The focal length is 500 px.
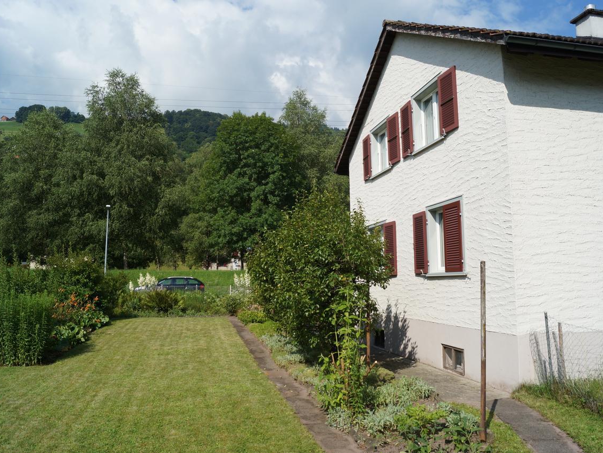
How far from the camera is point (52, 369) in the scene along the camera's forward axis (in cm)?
1092

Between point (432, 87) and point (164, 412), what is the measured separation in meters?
8.46

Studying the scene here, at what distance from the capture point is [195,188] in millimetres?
55781

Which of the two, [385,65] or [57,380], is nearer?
[57,380]

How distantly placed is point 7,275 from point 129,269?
86.6ft

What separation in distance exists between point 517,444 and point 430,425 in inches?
42.9

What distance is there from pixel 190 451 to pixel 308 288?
383 cm

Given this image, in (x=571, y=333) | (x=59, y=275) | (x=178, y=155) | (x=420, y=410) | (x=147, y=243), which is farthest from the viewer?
(x=178, y=155)

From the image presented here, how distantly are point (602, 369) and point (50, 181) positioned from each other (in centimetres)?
4414

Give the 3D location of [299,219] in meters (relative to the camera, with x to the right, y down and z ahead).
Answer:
(-0.04, -0.14, 10.42)

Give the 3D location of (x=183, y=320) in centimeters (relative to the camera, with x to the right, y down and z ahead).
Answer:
(-518, 409, 2172)

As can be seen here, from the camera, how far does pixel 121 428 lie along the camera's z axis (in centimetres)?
670

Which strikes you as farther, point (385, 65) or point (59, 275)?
point (59, 275)

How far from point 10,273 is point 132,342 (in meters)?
4.18

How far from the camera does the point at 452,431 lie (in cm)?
537

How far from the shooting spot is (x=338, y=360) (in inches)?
296

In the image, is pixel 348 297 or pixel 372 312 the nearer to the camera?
pixel 348 297

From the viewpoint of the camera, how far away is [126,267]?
46519 millimetres

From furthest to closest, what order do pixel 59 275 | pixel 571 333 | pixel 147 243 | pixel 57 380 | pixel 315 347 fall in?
pixel 147 243
pixel 59 275
pixel 315 347
pixel 57 380
pixel 571 333

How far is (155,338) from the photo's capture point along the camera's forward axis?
15917mm

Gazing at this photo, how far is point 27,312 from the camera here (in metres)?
11.3

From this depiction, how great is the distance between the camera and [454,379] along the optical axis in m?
9.13

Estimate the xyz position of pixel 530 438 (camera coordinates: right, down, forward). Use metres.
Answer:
(2.73, 2.52, 5.92)
